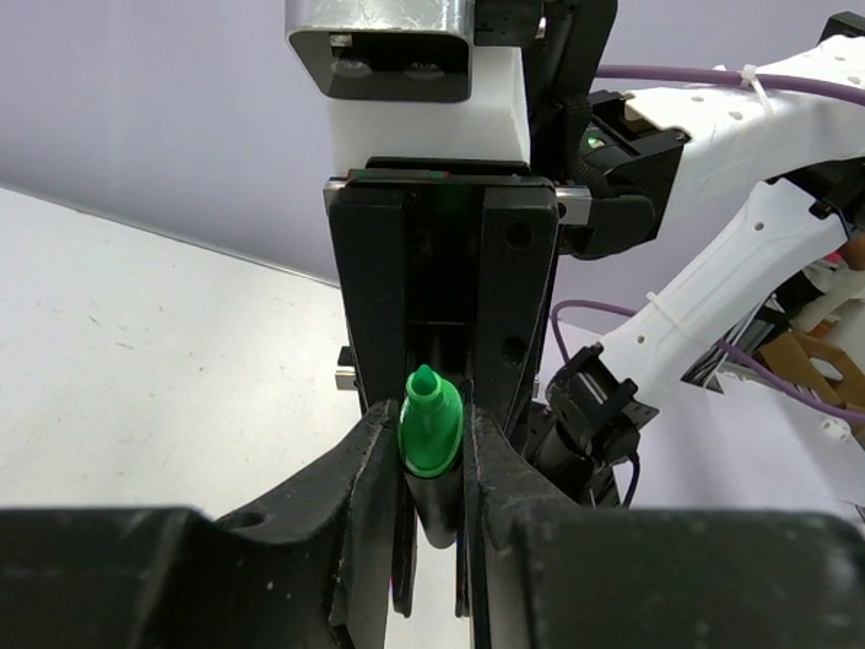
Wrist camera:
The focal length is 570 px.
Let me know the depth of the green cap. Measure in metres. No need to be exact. 0.13 m.
